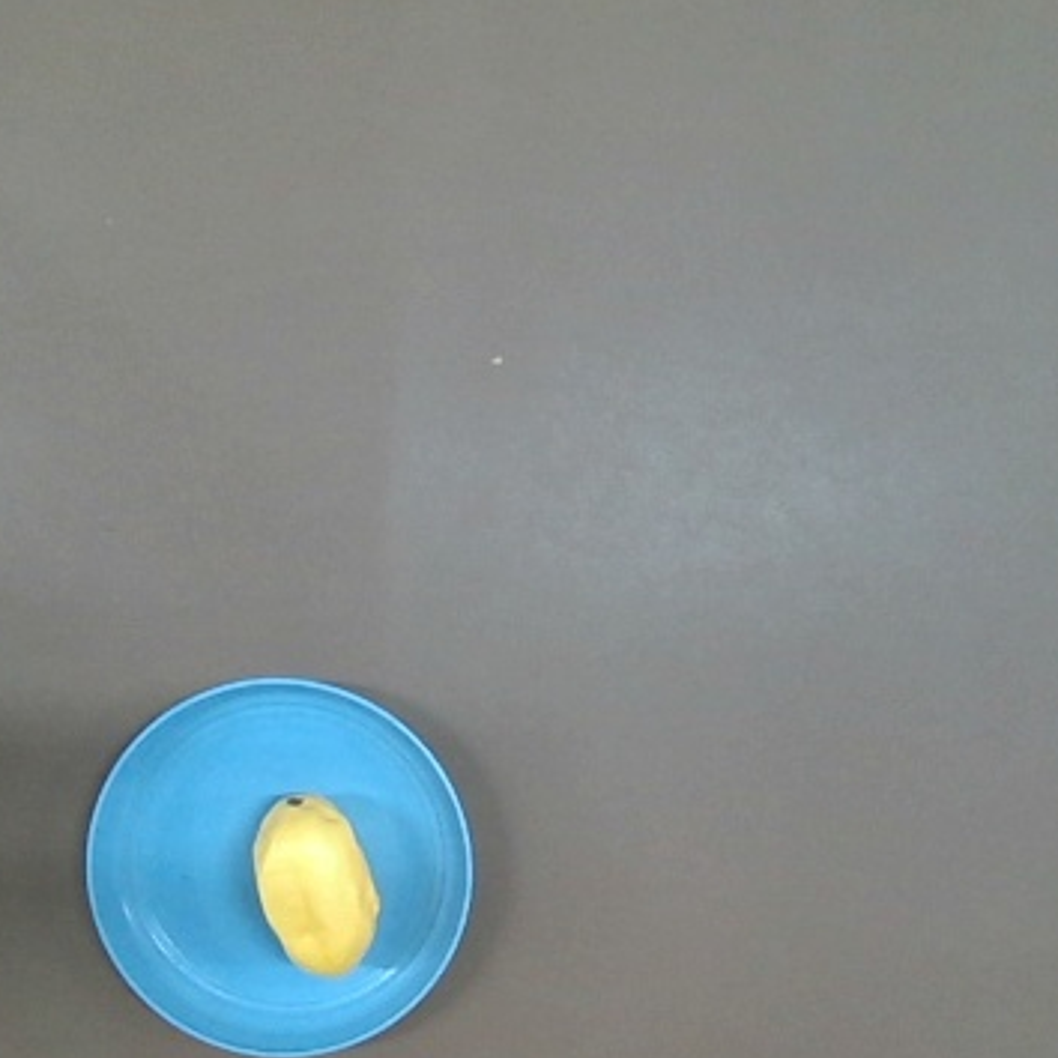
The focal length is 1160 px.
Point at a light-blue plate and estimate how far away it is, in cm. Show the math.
Pixel: (198, 778)
Edge pixels: (88, 868), (470, 868)
Size in the image = 470 - 88 = 382 px
Actual size: about 19.5 cm
Distance from the camera = focal length * actual size / size in the image = 1160 * 19.5 / 382 = 59.2 cm
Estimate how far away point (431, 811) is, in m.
0.590
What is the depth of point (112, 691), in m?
0.601
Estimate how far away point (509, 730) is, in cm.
60.1
